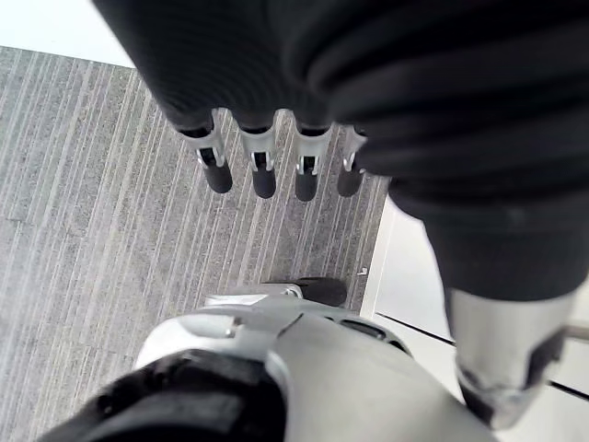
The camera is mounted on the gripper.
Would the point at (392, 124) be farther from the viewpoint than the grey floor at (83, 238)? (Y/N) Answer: N
